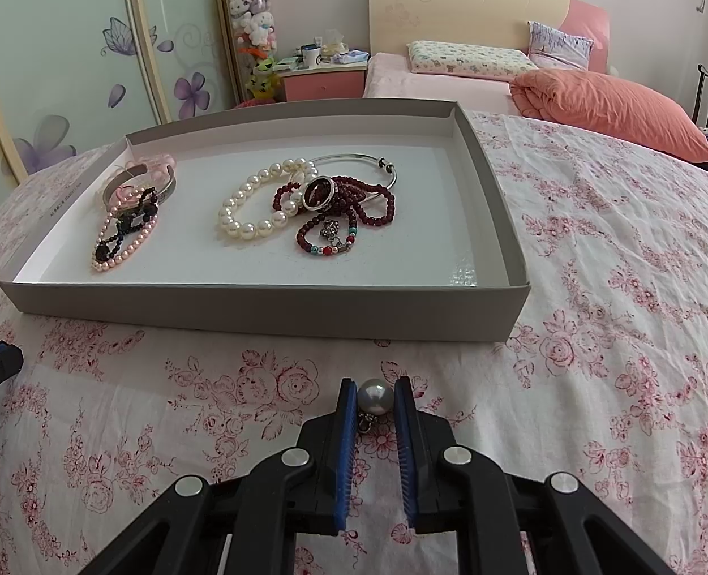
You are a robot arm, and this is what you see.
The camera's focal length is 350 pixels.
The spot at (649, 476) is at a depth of eighty-six millimetres.
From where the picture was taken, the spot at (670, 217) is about one hundred ninety-five millimetres away.
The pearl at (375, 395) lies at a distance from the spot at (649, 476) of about one hundred twenty-one millimetres.
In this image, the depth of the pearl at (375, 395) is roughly one hundred seventeen millimetres.
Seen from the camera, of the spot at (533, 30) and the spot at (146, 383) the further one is the spot at (533, 30).
